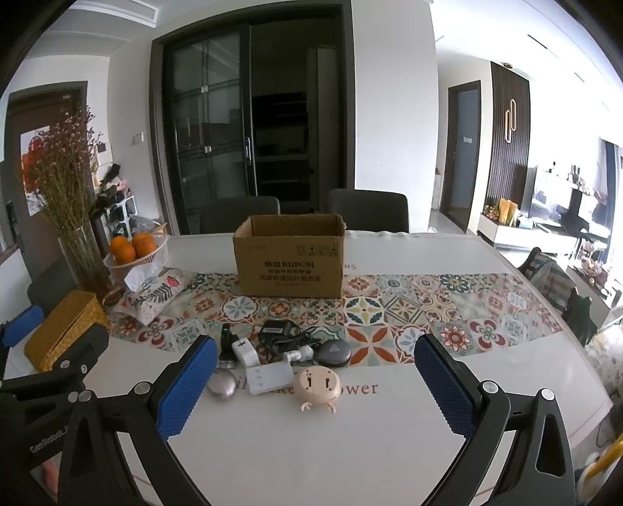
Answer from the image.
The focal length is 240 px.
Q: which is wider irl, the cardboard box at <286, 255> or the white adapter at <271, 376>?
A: cardboard box
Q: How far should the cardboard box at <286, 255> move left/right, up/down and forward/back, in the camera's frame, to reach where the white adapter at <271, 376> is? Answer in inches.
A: 0.4 to the left / 7.8 down / 5.6 back
